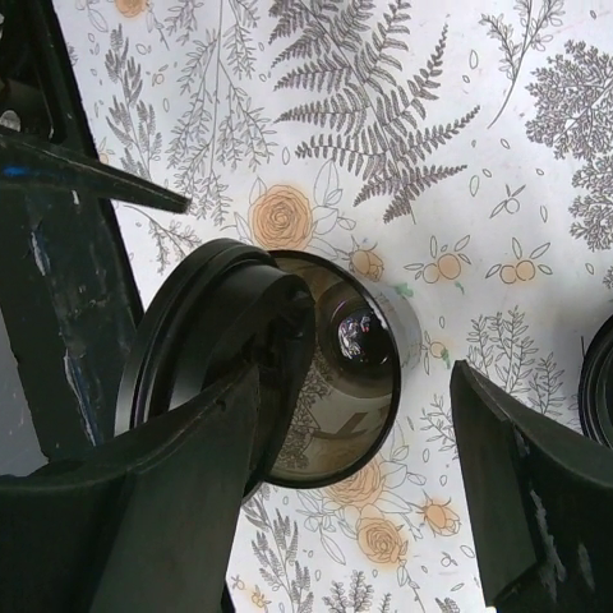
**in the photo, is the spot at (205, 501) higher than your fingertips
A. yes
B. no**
B.

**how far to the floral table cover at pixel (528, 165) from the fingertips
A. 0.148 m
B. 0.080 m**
A.

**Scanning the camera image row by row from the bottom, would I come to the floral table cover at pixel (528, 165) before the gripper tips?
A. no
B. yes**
A.

